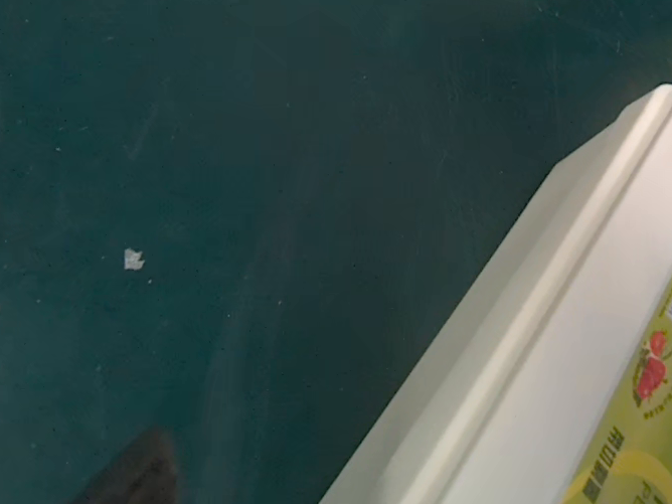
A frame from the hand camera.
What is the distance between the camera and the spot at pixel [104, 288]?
around 23.7 cm

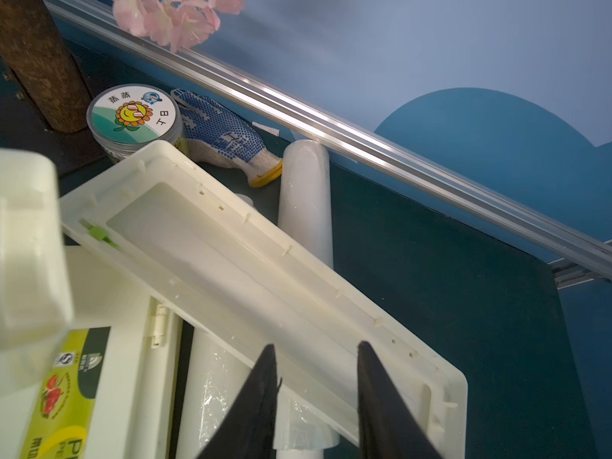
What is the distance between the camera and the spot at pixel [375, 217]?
around 41.2 cm

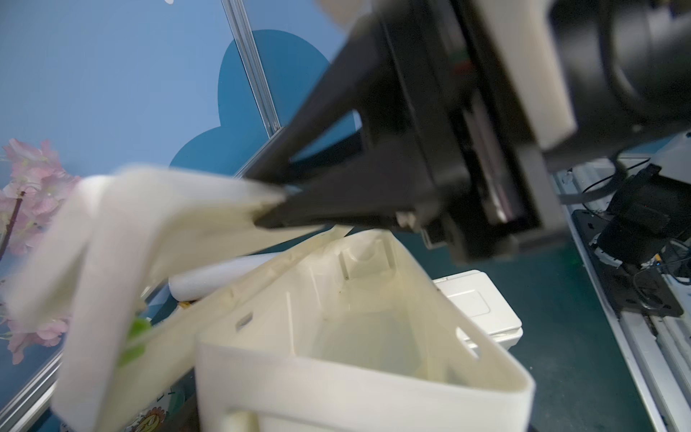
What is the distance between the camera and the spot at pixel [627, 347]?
around 30.5 cm

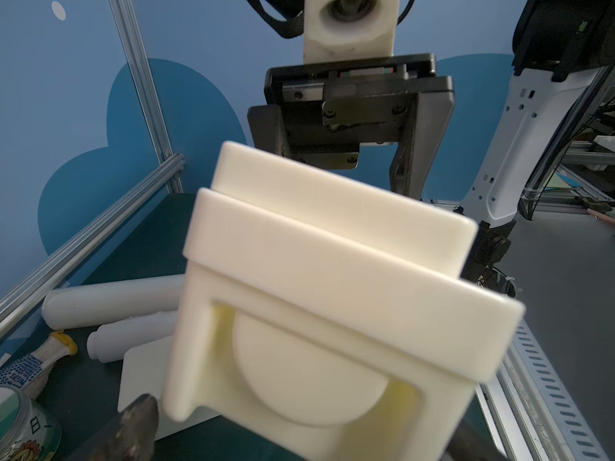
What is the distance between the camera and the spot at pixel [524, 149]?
around 37.5 cm

